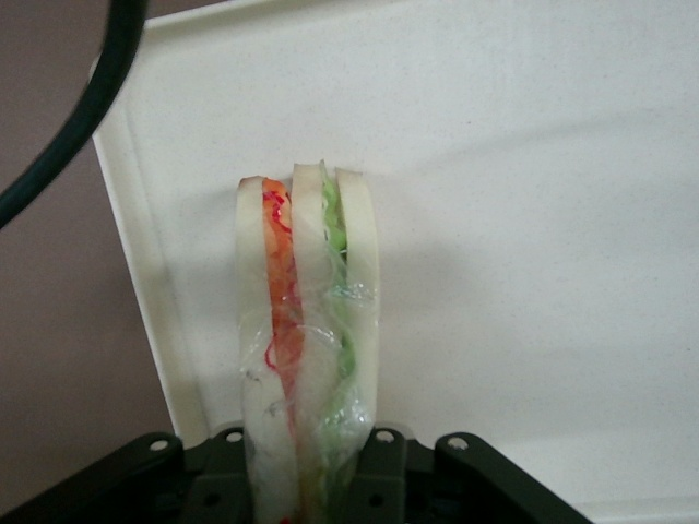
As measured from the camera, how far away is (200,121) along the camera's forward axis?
0.606 ft

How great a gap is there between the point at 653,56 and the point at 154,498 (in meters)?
0.23

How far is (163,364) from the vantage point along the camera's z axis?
20.6 centimetres

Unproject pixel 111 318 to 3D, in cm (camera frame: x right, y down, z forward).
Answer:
(-12.1, 2.5, 21.1)

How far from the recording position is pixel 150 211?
0.20 meters

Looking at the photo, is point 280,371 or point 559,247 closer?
point 280,371

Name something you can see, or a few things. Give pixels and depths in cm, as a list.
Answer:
- tray (524,217): 18.2 cm

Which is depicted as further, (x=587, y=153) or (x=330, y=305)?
(x=587, y=153)

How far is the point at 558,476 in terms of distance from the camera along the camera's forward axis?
20.6 centimetres

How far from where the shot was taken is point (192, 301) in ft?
0.67

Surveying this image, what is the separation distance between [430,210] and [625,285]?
91mm

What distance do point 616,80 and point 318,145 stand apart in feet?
0.40

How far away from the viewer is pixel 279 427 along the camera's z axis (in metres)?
0.11

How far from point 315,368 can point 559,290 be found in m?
0.12

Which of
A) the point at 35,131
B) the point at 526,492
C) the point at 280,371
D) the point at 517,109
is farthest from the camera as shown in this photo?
the point at 35,131

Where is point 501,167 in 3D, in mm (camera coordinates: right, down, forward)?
(63, -42, 178)

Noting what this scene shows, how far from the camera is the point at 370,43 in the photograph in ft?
0.57

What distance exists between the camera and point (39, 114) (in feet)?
0.63
